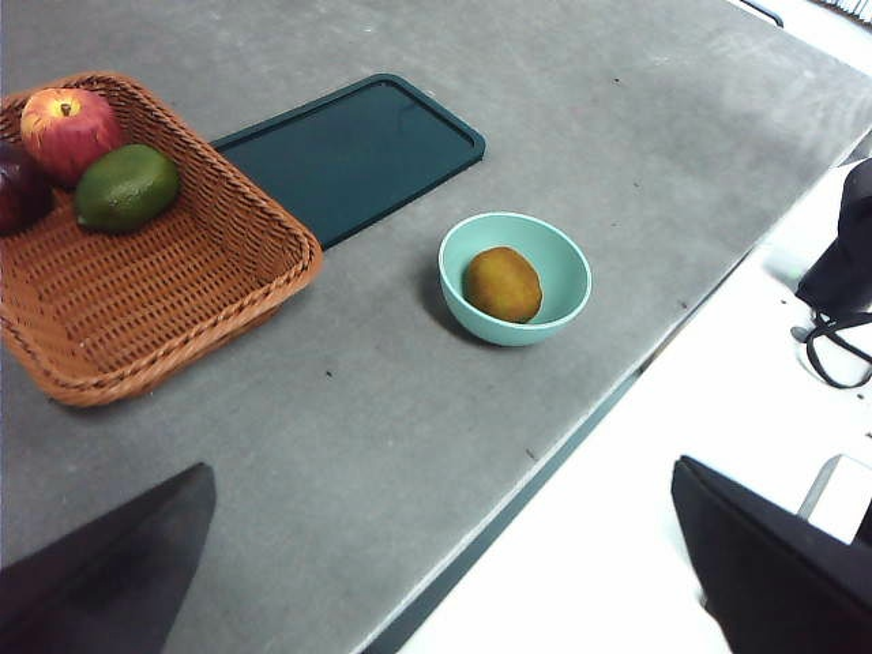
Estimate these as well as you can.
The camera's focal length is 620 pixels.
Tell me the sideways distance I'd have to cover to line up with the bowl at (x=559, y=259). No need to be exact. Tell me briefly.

Approximately 9cm right.

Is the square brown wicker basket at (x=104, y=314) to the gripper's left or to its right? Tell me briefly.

The square brown wicker basket? left.

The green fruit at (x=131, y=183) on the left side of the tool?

Yes

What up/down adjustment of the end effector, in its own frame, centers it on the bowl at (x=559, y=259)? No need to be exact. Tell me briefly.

Move the gripper 5cm down.

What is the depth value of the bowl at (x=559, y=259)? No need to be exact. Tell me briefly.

That's 51cm.

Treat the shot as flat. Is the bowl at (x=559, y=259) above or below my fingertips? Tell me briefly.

The bowl at (x=559, y=259) appears above the fingertips in the shot.

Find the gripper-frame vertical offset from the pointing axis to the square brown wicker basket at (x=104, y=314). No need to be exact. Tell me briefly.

It's 8cm down in the gripper's frame.

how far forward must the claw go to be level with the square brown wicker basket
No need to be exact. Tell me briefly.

Around 32cm to go.

